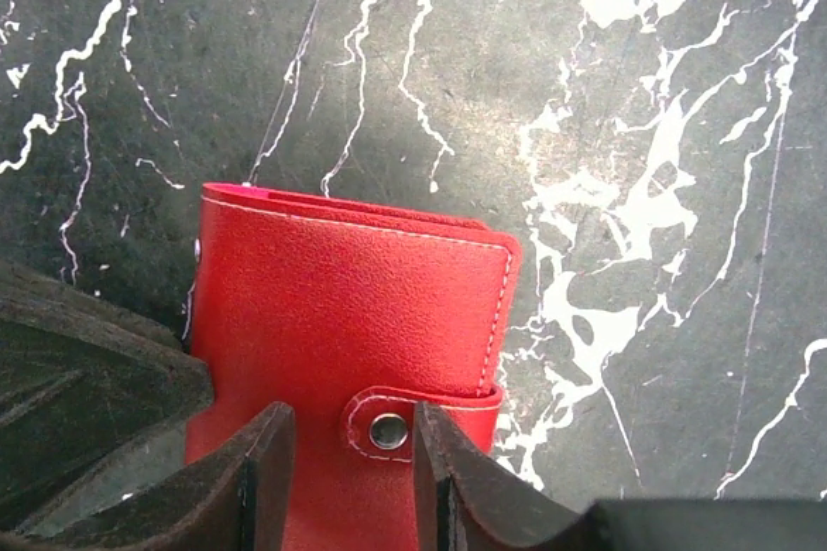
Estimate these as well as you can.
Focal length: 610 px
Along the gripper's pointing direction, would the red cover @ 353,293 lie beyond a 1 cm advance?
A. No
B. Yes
B. Yes
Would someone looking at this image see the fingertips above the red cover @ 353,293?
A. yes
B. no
B. no
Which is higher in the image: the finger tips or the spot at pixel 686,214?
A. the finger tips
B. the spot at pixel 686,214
B. the spot at pixel 686,214
